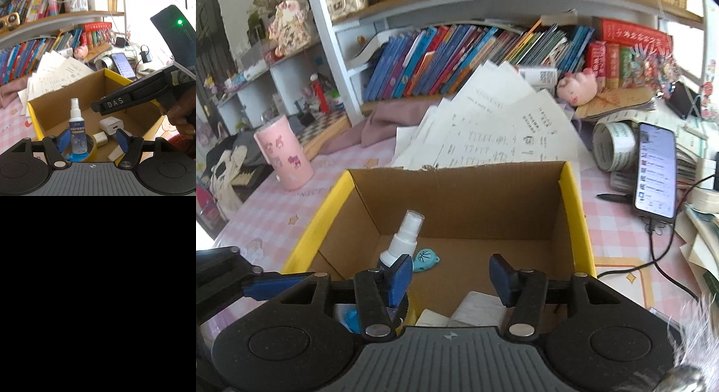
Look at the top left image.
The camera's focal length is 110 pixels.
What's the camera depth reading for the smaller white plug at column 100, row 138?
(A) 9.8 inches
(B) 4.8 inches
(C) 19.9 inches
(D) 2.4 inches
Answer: A
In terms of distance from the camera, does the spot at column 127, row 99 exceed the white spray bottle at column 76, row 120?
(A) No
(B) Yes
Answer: A
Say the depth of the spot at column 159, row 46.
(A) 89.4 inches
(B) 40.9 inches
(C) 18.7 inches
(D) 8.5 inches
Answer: B
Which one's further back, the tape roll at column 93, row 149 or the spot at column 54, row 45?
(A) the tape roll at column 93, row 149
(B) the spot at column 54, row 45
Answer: B
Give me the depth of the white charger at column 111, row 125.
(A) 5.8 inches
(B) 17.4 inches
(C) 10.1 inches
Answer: C
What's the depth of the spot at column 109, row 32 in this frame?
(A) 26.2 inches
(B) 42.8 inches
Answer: A
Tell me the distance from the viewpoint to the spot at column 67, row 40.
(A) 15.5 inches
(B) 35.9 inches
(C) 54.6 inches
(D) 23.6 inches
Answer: D
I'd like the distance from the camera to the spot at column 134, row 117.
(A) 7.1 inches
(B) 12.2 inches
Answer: B
